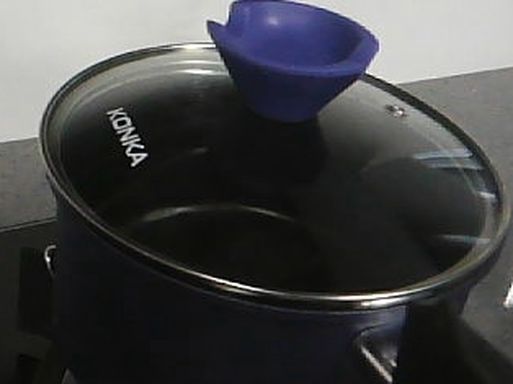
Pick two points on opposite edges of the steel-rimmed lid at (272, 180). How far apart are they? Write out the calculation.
Physical size ≈ 15.7 cm
Endpoints: (41, 135), (504, 226)
Size in the image = √((504 − 41)² + (226 − 135)²) = 472 px
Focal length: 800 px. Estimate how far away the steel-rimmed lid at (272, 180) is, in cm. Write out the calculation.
Depth = focal length × physical size ÷ size in the image = 800 × 15.7 ÷ 472 = 26.6 cm
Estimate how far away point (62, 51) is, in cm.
54.3
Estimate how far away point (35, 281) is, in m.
0.37
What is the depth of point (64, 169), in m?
0.27
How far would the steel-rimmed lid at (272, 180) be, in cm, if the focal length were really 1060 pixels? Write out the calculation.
Depth = focal length × physical size ÷ size in the image = 1060 × 15.7 ÷ 472 = 35.3 cm
